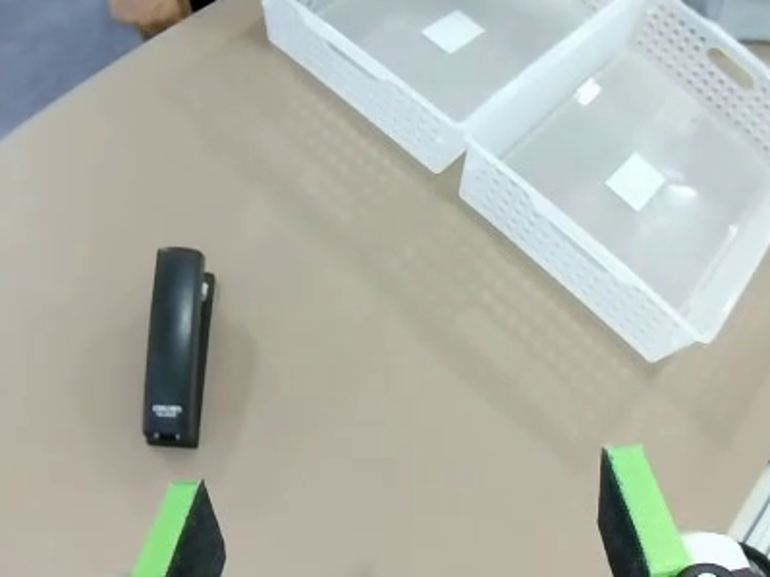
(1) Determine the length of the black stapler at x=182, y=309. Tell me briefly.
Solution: Probably 11.6 centimetres.
